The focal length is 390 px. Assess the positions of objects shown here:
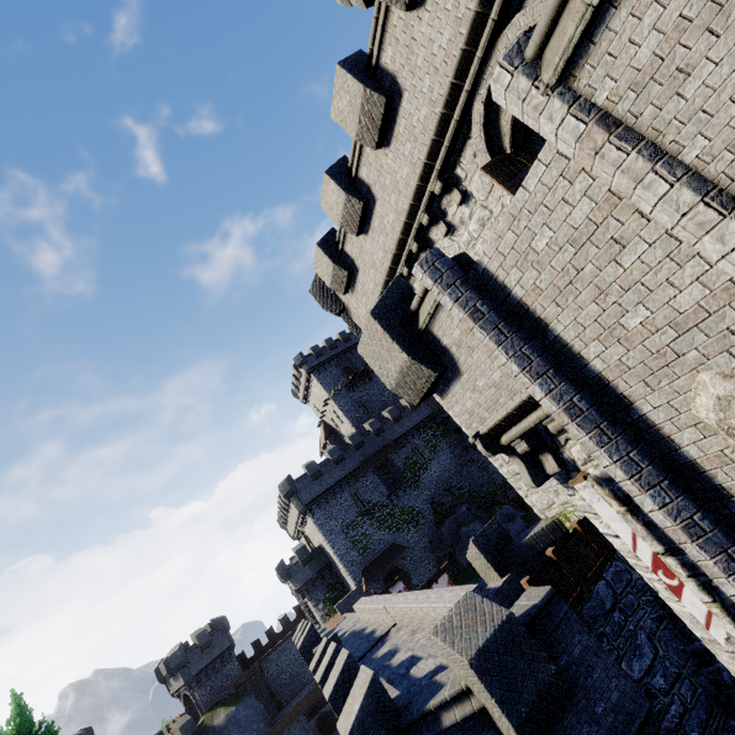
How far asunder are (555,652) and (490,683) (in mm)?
1887

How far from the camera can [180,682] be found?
136ft

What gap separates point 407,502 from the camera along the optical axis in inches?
1735

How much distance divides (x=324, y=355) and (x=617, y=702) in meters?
51.8

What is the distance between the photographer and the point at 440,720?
8.05 metres

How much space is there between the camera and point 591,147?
389cm

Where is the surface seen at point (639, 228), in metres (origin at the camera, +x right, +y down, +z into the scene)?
(2.98, -1.52, 4.37)

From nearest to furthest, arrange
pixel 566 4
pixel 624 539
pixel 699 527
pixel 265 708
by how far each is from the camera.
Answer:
1. pixel 566 4
2. pixel 699 527
3. pixel 624 539
4. pixel 265 708

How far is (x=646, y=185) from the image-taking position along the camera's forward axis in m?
3.69

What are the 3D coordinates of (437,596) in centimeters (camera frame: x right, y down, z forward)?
(264, 867, 1500)

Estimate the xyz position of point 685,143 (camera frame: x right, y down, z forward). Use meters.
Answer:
(2.73, -1.92, 3.43)

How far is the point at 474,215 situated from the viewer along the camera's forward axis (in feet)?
33.0

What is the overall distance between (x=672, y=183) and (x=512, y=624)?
7951mm

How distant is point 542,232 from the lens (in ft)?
17.2

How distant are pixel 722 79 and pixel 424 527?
147ft

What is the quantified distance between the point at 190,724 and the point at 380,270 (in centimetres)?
4885

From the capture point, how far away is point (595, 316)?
17.1ft

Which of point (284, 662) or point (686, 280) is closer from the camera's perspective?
point (686, 280)

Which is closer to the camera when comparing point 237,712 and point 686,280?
point 686,280

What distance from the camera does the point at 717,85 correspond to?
314cm

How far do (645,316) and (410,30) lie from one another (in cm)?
821

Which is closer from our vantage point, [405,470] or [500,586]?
[500,586]

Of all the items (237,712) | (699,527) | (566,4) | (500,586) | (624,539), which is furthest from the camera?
(237,712)
